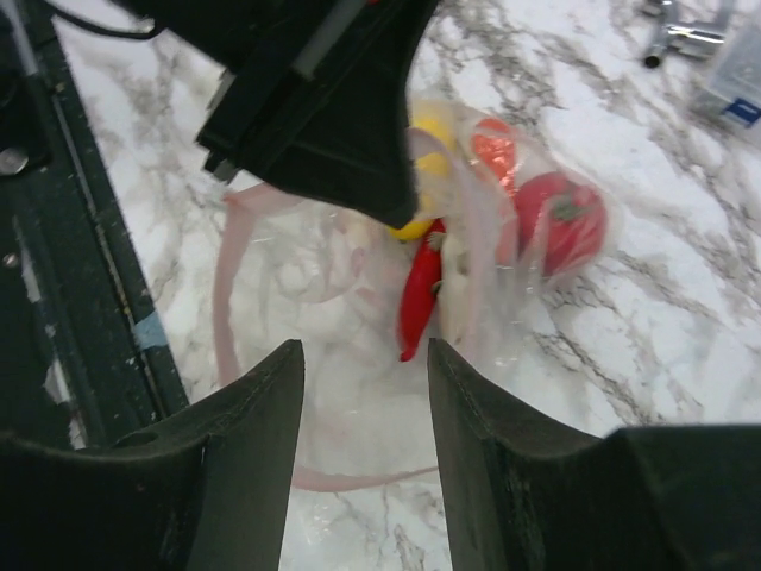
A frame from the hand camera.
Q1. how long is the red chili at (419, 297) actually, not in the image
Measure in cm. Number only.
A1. 11.5

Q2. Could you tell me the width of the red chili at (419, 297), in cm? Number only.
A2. 2.4

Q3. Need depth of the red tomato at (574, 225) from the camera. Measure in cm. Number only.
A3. 34.0

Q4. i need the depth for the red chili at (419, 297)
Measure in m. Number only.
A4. 0.360

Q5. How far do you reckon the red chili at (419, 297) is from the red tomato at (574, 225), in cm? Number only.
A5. 12.6

